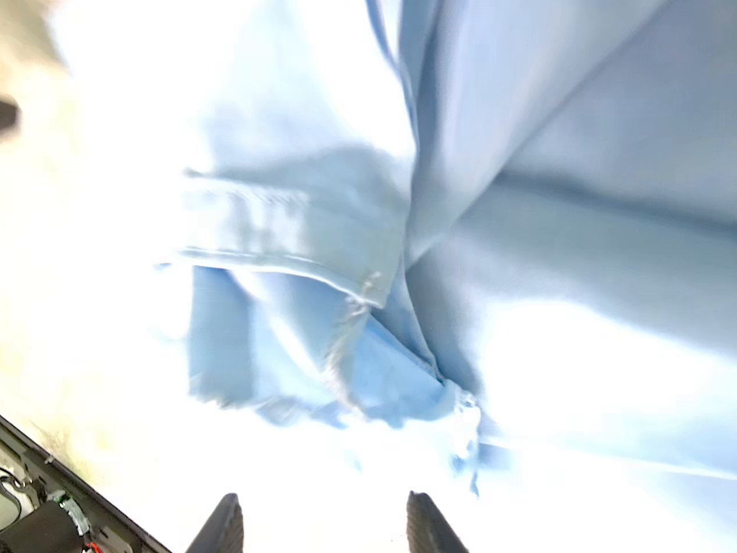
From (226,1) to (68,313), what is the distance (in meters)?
0.292

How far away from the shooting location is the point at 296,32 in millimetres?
123

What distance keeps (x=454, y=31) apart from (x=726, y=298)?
0.103 metres

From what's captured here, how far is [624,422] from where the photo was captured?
0.145m

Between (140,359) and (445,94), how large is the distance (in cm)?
26.8

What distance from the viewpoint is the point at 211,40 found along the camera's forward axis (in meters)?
0.139

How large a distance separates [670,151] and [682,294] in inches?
1.49

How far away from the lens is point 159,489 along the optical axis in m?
0.301

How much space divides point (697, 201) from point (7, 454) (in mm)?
681

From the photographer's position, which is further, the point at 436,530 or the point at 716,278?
the point at 716,278

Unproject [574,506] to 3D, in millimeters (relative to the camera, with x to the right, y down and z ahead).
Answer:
(82, 88, 166)

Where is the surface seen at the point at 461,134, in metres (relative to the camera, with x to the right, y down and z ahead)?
(0.028, -0.041, 0.128)

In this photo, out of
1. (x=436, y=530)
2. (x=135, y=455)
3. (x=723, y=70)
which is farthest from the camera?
(x=135, y=455)

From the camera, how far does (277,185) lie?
12.2cm

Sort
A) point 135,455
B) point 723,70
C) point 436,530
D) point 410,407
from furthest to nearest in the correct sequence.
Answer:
1. point 135,455
2. point 410,407
3. point 723,70
4. point 436,530

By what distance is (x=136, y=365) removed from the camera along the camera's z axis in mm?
276

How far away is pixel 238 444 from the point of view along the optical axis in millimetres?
246

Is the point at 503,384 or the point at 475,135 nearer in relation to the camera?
the point at 475,135

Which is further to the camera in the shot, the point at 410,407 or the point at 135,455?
the point at 135,455

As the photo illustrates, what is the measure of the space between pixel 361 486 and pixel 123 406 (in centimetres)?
21.9

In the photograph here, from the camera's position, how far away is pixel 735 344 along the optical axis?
4.76 inches

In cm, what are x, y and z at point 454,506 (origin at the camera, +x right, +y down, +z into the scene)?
(4.0, 10.3, 18.8)

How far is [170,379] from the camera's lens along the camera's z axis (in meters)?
0.261
